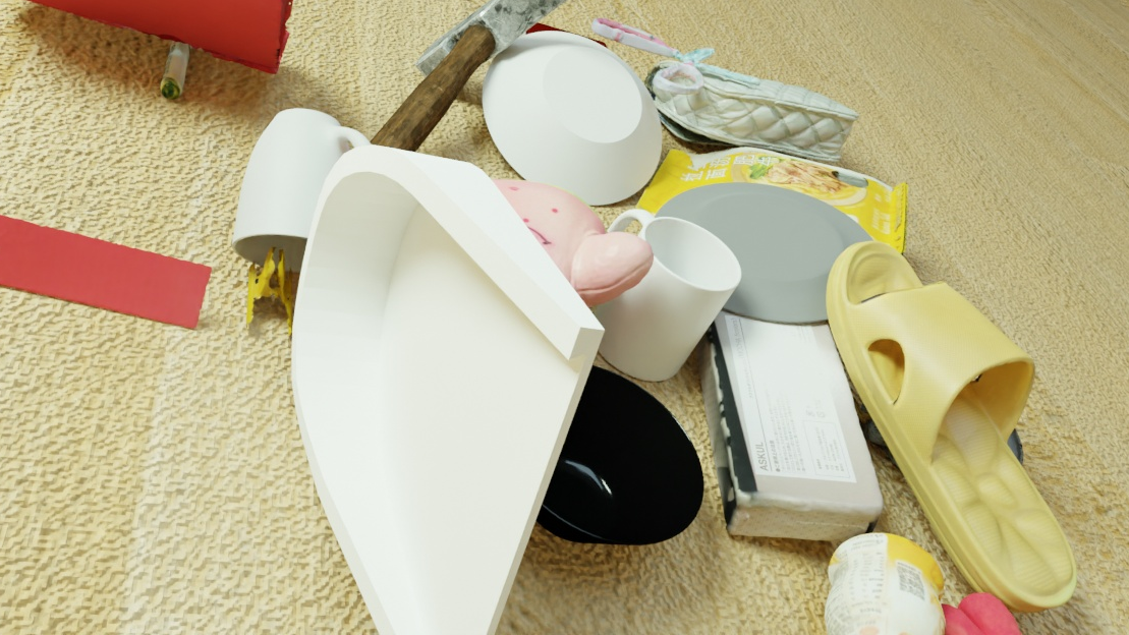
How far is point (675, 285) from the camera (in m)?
0.627
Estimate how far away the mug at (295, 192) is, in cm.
57.7
